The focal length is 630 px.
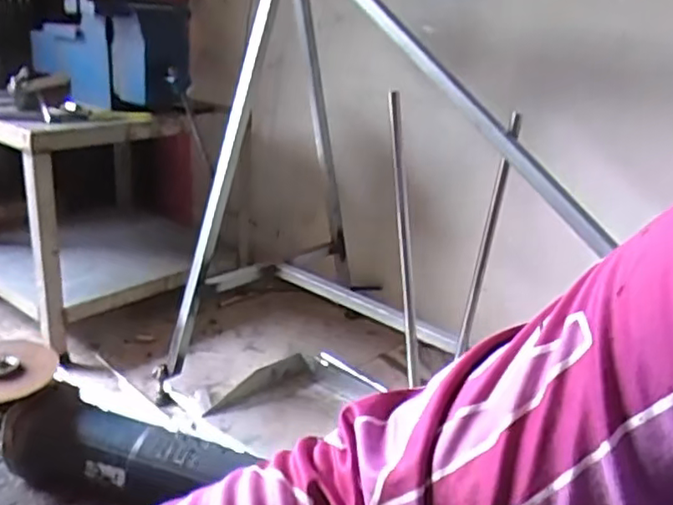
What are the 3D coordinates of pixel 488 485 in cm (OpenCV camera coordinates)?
(6.2, 9.5, 26.0)

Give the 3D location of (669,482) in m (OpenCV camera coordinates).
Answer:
(0.115, 0.080, 0.226)

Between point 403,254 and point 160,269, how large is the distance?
62.1 centimetres

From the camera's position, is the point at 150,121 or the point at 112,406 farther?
the point at 150,121

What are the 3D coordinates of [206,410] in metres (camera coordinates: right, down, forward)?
(-0.266, 0.323, 1.284)

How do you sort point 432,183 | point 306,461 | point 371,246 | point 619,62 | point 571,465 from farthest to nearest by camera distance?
point 371,246 → point 432,183 → point 619,62 → point 306,461 → point 571,465

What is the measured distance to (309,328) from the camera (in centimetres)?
163.5

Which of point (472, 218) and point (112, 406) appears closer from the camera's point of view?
point (112, 406)

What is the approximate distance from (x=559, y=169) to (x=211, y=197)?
0.949 metres

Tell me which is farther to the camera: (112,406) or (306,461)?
(112,406)

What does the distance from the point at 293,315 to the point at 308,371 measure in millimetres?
267

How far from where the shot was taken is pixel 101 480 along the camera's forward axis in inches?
19.73

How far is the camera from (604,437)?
231 mm

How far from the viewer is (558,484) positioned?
9.65 inches

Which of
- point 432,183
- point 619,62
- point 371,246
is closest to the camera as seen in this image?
point 619,62

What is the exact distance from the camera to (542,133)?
1308 millimetres

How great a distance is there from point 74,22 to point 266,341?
3.027ft

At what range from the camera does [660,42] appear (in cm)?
122.8

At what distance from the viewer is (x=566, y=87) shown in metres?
1.246

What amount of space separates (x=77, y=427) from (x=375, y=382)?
0.992 meters

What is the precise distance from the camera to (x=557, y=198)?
1073 mm

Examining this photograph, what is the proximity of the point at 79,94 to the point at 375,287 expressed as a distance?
93.7 centimetres

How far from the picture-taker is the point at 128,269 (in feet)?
5.216
